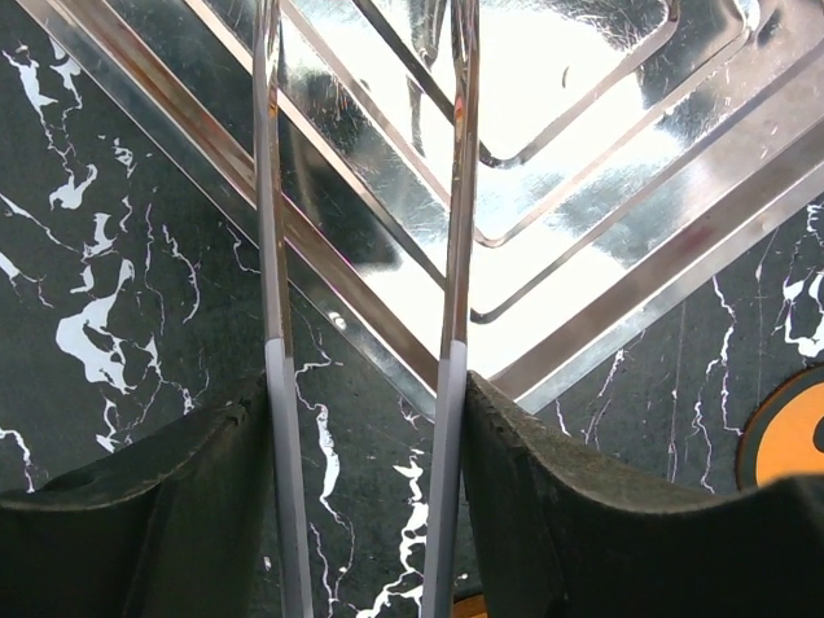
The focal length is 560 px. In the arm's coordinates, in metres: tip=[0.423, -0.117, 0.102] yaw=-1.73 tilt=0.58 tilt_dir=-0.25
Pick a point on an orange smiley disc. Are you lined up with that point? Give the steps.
Orange smiley disc: at (822, 429)
Going straight down, the gripper lands at: (356, 299)
Error right in the picture ≈ 0.220 m
Error up in the picture ≈ -0.068 m
Picture right, in the arm's axes = (cos(yaw), sin(yaw)) = (cos(-1.73), sin(-1.73)) = (-0.159, -0.987)
Picture up, in the arm's axes = (-sin(yaw), cos(yaw)) = (0.987, -0.159)
Move = error right * picture right + error up * picture up = 0.220 * (-0.159, -0.987) + (-0.068) * (0.987, -0.159) = (-0.102, -0.206) m
New position = tip + move = (0.423, -0.117) + (-0.102, -0.206) = (0.321, -0.323) m
Distance to move = sqrt((-0.102)^2 + (-0.206)^2) = 0.230 m
Lined up (within 0.02 m)? 0.230 >= 0.02, so no
